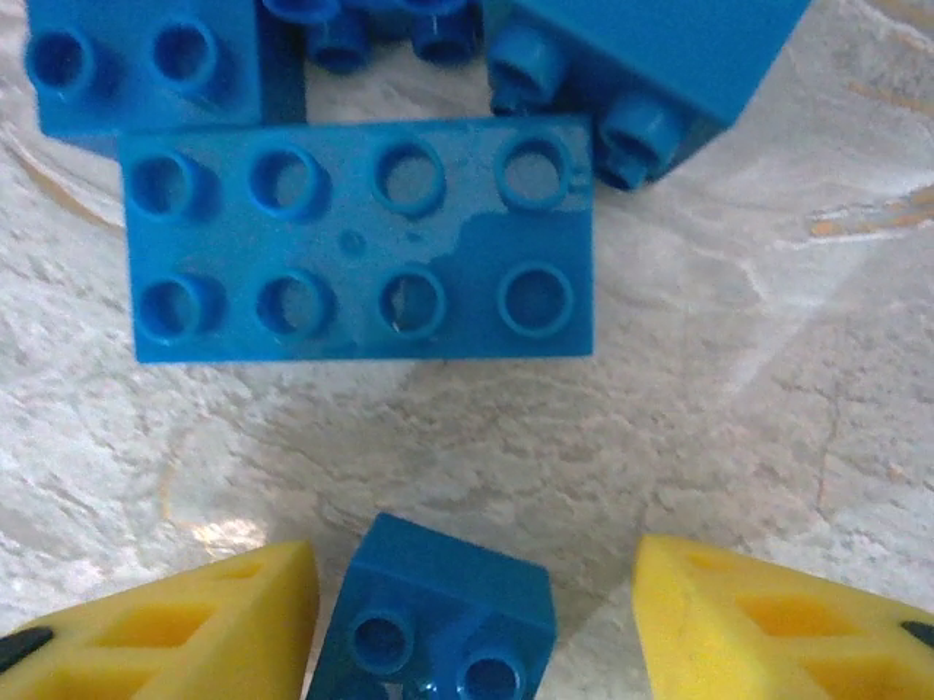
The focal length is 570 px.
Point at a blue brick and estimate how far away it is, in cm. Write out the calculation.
Pixel: (419, 239)
Edges: (130, 249), (591, 235)
Size in the image = √((591 - 130)² + (249 - 235)²) = 461 px
Real size ≈ 6.2 cm
Depth = focal length × real size / size in the image = 570 × 6.2 / 461 = 7.7 cm
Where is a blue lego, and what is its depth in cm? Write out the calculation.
Pixel: (442, 619)
Edges: (337, 603), (544, 670)
Size in the image = √((544 - 337)² + (670 - 603)²) = 218 px
Real size ≈ 3.1 cm
Depth = focal length × real size / size in the image = 570 × 3.1 / 218 = 8.1 cm
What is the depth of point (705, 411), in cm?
9.4
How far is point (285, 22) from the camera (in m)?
0.083
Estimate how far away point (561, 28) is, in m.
0.061
